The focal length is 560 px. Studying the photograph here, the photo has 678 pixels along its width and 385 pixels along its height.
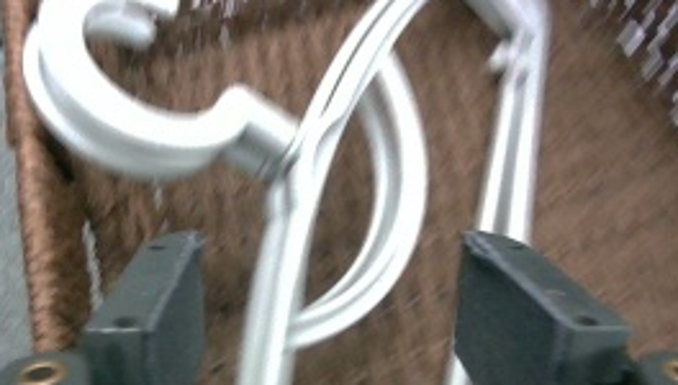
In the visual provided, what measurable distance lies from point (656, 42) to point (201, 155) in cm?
23.2

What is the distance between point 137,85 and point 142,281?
0.233 meters

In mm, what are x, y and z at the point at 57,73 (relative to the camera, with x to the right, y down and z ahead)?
(-73, -31, 140)

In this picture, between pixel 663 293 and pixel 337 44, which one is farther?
pixel 337 44

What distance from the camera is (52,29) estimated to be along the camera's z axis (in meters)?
0.145

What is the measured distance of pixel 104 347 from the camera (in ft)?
0.224

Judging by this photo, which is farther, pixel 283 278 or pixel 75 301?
pixel 283 278

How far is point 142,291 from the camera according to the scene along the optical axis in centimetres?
7.9

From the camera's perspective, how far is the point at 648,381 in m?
0.067

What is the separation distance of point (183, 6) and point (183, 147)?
0.563 ft

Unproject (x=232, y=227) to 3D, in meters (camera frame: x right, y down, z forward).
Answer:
(-0.049, 0.016, 0.252)

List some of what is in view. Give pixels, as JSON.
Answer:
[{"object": "grey hanger", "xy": [283, 260]}]

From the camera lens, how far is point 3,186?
101.2cm

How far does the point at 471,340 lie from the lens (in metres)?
0.099

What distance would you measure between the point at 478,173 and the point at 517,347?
19.2 centimetres

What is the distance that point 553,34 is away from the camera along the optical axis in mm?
310

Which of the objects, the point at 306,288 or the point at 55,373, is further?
the point at 306,288

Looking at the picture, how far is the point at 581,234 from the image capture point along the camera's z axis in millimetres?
253
